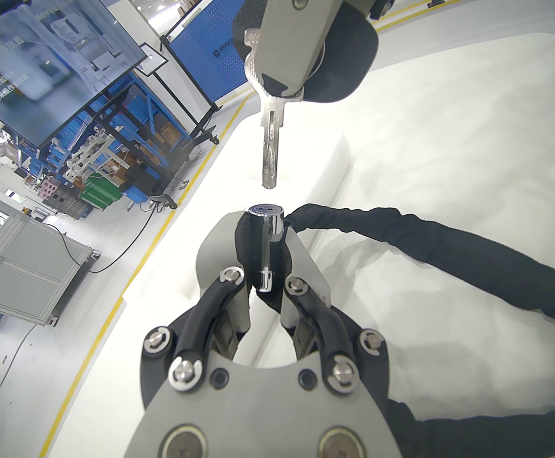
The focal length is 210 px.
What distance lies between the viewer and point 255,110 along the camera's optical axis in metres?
2.383

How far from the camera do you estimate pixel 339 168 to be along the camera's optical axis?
0.831 feet

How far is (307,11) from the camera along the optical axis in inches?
2.40

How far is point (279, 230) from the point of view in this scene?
0.107m

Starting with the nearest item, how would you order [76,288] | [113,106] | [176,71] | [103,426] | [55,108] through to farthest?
[103,426]
[55,108]
[113,106]
[76,288]
[176,71]

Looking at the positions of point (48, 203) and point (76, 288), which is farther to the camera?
point (48, 203)

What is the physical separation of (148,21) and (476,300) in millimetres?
4308

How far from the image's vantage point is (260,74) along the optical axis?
7.8 cm

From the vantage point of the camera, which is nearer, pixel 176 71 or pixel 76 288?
pixel 76 288

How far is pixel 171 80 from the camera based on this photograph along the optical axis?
9.135 feet

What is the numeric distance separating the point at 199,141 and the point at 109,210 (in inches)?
92.56

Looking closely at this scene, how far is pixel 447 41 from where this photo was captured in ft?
4.181

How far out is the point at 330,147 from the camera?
0.800 feet

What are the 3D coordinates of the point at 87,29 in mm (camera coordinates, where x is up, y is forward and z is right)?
(1766, 1569, -1542)

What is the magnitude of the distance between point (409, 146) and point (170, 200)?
2064mm

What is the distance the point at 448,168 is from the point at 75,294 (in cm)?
319.3

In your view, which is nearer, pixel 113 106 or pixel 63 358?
pixel 63 358

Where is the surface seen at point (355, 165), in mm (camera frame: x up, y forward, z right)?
(88, 270, 118)

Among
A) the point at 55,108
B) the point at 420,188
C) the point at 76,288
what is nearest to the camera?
the point at 420,188

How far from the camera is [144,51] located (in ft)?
6.516

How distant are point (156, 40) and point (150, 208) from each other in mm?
2378

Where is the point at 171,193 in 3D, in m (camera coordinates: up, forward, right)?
(0.445, 2.343, -1.064)

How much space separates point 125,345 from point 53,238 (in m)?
2.875
